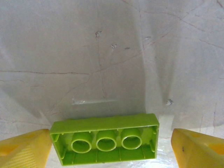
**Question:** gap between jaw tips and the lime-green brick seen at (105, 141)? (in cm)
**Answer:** 0.5 cm.

